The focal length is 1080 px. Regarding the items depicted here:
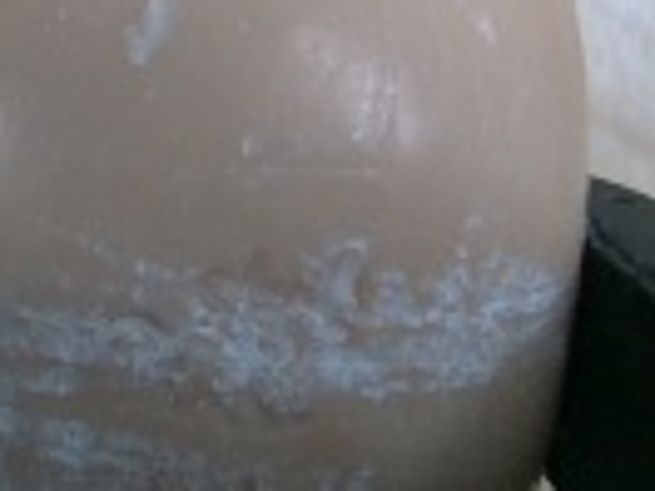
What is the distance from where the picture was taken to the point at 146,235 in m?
0.069

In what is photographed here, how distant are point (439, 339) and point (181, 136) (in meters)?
0.023

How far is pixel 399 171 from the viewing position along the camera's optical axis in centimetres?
7.2

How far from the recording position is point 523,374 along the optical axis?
8.3 centimetres

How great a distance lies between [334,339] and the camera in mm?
74

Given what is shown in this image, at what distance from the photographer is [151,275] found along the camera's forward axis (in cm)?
7.0

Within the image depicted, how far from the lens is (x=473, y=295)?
0.077 metres

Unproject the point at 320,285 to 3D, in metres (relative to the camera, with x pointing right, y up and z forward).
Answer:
(-0.001, -0.003, 0.072)

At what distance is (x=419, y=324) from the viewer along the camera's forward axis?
2.98 inches

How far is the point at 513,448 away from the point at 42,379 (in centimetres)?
3.6

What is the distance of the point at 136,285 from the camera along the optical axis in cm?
7.0

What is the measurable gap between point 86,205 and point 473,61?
0.027m

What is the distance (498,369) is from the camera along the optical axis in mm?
81

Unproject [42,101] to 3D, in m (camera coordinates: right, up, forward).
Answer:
(-0.018, 0.009, 0.068)

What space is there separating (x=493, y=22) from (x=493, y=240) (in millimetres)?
15

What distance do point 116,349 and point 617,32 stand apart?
80mm

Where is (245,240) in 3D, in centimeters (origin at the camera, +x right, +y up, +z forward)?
(-0.5, 0.0, 7.0)
